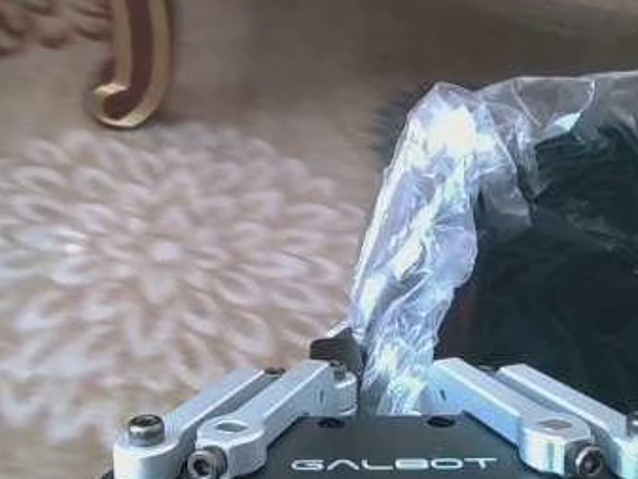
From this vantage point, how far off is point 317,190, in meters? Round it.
0.85 meters.

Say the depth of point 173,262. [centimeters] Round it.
72 centimeters.

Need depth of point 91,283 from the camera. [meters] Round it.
0.69 meters.

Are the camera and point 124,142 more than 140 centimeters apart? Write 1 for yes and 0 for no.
0

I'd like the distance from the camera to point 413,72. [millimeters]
1083 millimeters.

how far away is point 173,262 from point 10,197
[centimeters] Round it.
18 centimeters.

